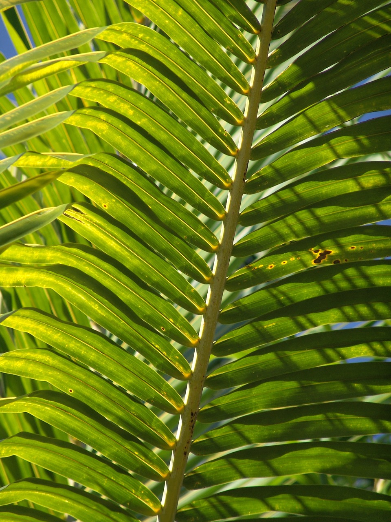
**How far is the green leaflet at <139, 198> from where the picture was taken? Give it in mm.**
1083 mm.

